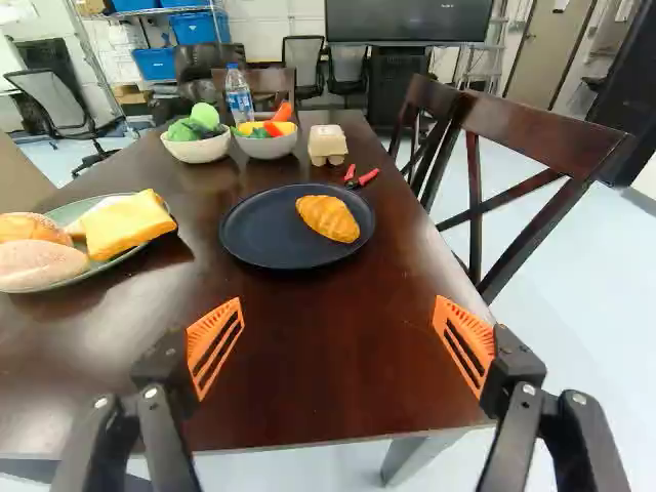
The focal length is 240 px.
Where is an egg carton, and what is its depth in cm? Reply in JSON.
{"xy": [329, 140], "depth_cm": 59.2}
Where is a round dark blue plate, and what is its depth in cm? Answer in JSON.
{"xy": [256, 246], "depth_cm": 38.3}
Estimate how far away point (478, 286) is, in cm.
60.0
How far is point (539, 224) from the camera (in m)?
0.460
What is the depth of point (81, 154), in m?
2.519
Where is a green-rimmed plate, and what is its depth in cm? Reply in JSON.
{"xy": [106, 265], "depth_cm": 31.1}
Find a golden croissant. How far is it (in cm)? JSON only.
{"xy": [329, 216], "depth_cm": 38.0}
